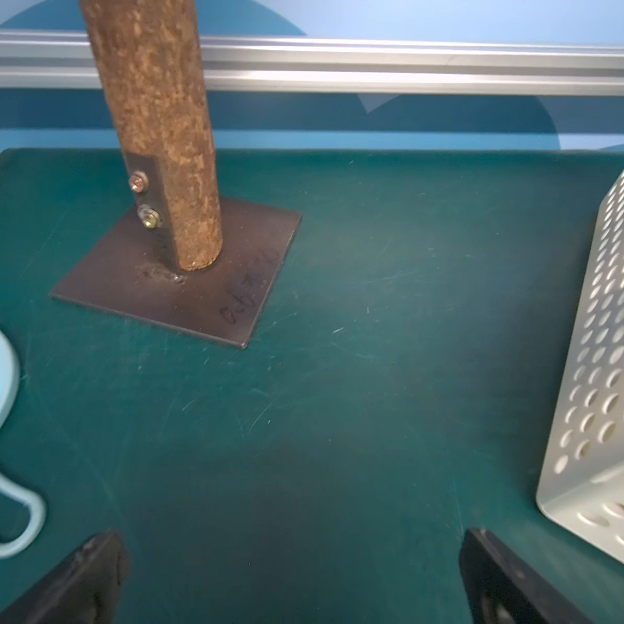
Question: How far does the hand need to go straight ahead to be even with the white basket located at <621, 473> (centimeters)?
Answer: 2.8 centimeters

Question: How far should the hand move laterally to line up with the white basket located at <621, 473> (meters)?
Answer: 0.116 meters to the right

